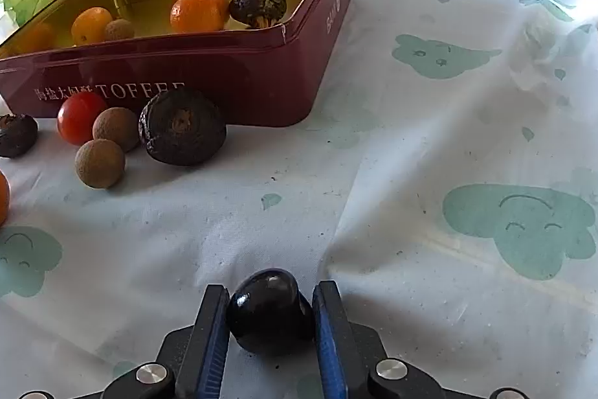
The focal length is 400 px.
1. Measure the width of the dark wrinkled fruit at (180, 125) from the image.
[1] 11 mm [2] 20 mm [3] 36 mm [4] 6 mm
[3] 36 mm
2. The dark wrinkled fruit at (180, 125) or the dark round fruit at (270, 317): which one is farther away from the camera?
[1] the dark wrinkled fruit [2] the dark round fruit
[1] the dark wrinkled fruit
